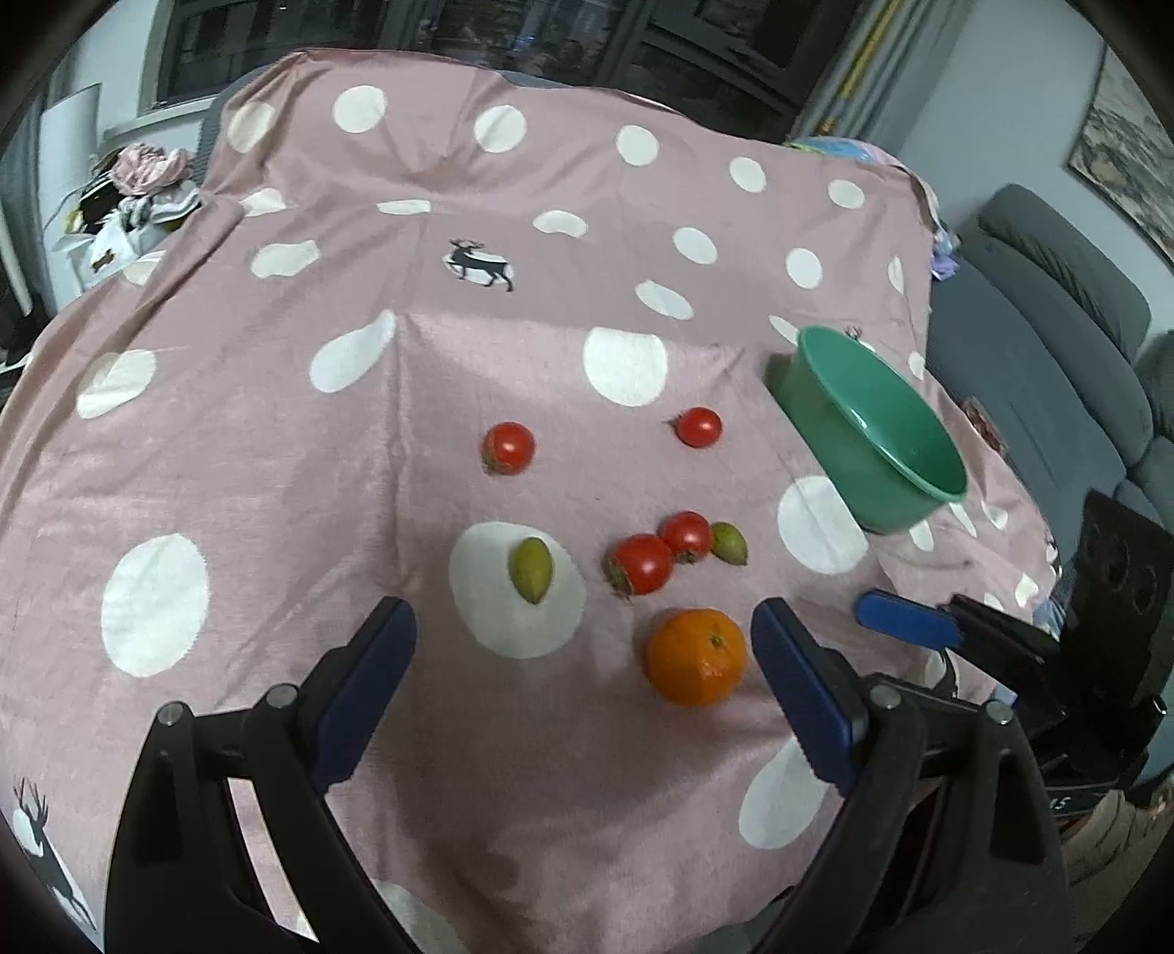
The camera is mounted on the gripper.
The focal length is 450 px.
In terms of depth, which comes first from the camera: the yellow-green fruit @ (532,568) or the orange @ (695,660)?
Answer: The orange, it seems.
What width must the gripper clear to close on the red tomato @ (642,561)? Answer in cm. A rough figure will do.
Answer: Best guess: 3 centimetres.
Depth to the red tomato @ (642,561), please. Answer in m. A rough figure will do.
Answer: It's 0.20 metres away.
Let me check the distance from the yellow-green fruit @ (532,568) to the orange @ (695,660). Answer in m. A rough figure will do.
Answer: Looks like 0.08 metres.
